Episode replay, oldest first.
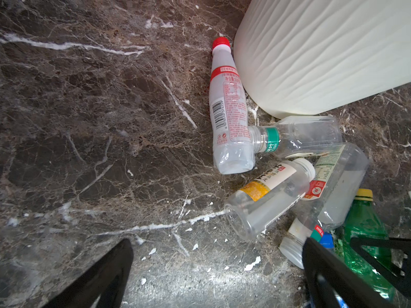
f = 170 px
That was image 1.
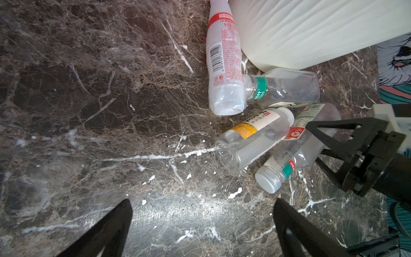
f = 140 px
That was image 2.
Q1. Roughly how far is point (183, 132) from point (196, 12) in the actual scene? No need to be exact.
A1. 20cm

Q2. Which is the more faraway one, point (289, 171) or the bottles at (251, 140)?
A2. Point (289, 171)

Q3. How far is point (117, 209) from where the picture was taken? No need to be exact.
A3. 8cm

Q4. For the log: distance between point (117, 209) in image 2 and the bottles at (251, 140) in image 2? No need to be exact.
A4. 17cm

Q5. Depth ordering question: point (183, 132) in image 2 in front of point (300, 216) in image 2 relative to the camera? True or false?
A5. False

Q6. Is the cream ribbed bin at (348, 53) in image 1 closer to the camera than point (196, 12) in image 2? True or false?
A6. True

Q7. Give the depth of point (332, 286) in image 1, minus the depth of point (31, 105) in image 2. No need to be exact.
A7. -8cm

